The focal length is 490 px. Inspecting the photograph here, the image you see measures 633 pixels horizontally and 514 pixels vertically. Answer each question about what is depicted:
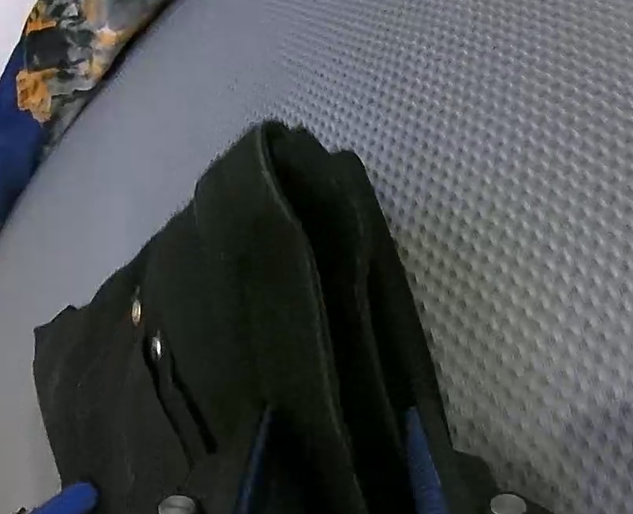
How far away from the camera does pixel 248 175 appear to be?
0.143 meters

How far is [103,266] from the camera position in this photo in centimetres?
32.8

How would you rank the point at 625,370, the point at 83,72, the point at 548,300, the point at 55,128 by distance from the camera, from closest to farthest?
the point at 625,370 < the point at 548,300 < the point at 83,72 < the point at 55,128

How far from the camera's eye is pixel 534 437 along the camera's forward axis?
123mm

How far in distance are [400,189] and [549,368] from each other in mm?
86

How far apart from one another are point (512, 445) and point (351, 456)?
0.051 meters

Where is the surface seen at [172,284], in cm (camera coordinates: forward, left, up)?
(17.2, 5.2, -0.9)

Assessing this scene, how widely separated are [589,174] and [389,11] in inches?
5.25

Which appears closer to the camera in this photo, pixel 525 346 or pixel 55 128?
pixel 525 346

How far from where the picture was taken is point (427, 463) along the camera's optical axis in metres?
0.090

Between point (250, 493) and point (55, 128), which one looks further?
point (55, 128)

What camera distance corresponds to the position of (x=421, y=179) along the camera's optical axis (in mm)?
178

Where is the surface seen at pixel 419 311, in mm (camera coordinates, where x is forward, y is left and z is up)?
(161, -35, -18)

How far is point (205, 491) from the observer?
8.4 cm

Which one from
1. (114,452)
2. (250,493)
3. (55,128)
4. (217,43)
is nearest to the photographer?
(250,493)

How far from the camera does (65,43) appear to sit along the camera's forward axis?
43.7cm

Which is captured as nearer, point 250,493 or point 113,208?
point 250,493

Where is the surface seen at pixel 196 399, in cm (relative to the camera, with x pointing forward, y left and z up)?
(16.1, 4.2, -4.9)

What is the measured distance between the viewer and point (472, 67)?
17.5cm

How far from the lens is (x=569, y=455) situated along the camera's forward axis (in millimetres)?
116

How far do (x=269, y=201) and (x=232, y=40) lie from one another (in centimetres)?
21.9

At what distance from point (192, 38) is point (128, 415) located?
0.291m
